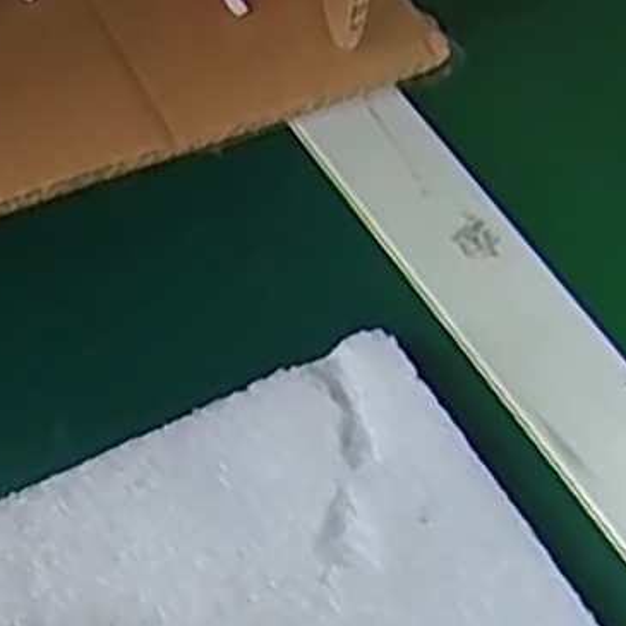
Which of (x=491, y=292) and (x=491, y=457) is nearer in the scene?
(x=491, y=457)

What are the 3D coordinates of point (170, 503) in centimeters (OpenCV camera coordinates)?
(-3.7, 4.9, 29.7)

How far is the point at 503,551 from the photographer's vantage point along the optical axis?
301mm

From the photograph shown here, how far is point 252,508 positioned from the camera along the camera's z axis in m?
0.299

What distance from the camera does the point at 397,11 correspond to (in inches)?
16.36

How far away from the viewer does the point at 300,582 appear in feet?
0.947

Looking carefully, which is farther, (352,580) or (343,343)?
(343,343)

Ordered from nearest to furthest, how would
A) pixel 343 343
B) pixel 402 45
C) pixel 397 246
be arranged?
pixel 343 343 → pixel 397 246 → pixel 402 45

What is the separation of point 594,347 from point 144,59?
0.171m

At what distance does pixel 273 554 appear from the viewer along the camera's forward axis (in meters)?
0.292

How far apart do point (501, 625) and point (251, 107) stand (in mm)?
186

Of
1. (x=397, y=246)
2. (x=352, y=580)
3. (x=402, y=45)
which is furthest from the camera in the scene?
(x=402, y=45)

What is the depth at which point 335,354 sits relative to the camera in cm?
32.9

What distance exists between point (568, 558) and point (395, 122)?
160 millimetres

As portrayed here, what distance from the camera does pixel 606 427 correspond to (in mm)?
340

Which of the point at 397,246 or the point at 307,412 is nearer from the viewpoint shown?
the point at 307,412

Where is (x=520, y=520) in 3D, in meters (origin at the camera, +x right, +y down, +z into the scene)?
(0.054, 0.055, 0.307)

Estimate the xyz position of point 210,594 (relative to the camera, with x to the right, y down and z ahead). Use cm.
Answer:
(-2.5, 7.0, 28.4)

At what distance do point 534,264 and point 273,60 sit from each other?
0.358ft

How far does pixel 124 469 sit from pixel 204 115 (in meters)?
0.131

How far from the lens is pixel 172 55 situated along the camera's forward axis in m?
0.391

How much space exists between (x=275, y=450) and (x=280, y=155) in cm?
11.2

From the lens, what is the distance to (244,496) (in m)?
0.301
